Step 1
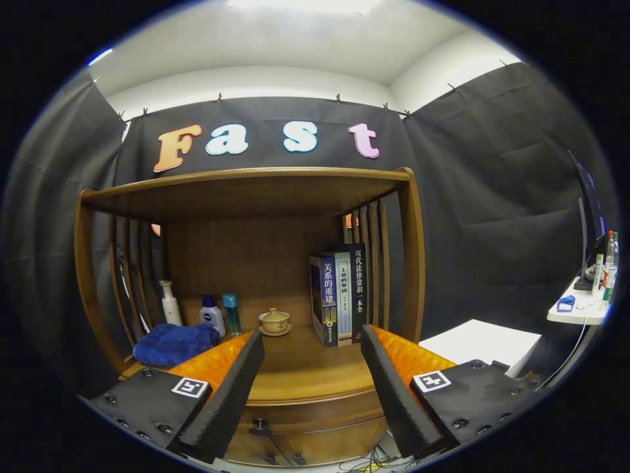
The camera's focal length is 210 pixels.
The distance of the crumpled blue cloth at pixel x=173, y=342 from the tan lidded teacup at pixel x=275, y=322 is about 263 millimetres.
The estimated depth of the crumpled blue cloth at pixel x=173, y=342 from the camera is 327 millimetres.
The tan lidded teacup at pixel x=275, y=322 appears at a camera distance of 495 millimetres.
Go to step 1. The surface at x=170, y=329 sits 385 millimetres from the camera.
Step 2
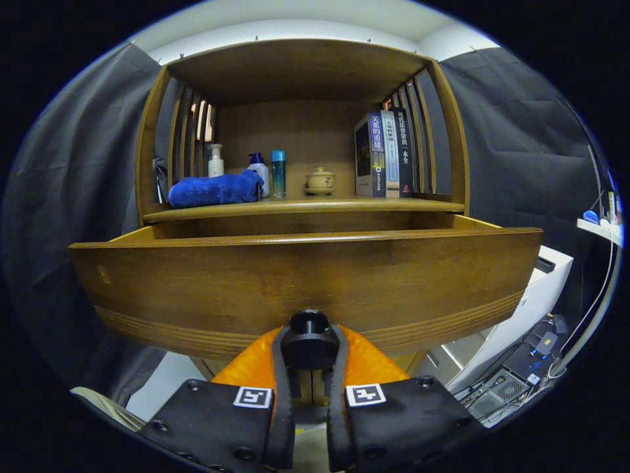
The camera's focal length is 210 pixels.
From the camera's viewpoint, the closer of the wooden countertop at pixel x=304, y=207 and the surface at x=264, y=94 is the wooden countertop at pixel x=304, y=207.
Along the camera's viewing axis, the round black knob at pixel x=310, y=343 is 106 millimetres out.
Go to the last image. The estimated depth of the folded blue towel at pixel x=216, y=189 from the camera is 337 millimetres.
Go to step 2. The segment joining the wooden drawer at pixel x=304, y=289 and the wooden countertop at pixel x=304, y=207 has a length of 165 millimetres.
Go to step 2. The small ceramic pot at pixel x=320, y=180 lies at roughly 544 millimetres from the camera.
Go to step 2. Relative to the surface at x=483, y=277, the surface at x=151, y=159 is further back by 117 millimetres.
